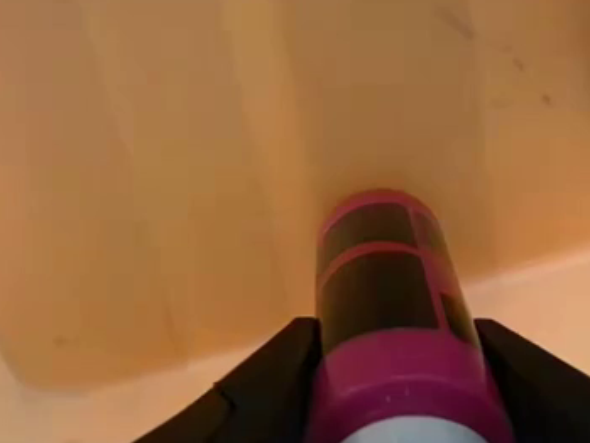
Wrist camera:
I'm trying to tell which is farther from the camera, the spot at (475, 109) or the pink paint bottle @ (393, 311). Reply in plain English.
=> the spot at (475, 109)
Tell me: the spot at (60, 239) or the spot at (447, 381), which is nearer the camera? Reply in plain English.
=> Looks like the spot at (447, 381).
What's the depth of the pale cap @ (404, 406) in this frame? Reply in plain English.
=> 7.1 cm or so.
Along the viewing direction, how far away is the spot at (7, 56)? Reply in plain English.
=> 13.8 cm or so.
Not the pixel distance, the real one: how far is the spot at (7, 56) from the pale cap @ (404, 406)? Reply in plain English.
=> Approximately 12.3 cm.
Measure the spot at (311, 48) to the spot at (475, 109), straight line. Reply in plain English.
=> It's about 4.5 cm.
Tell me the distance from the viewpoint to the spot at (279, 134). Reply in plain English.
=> The camera is 14.3 cm from the spot at (279, 134).
